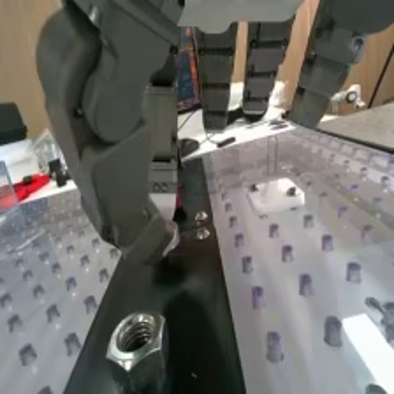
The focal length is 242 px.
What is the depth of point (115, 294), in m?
0.13
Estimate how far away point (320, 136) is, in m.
0.33
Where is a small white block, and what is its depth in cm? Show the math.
Position in the image: (277, 196)
Edges: (251, 201), (301, 190)
Apparent size = sqrt((301 - 251)**2 + (201 - 190)**2) = 51 px
Real size ~ 3.9 cm
Distance from the camera = focal length * real size / apparent size = 242 * 3.9 / 51 = 18.5 cm
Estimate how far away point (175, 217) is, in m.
0.20
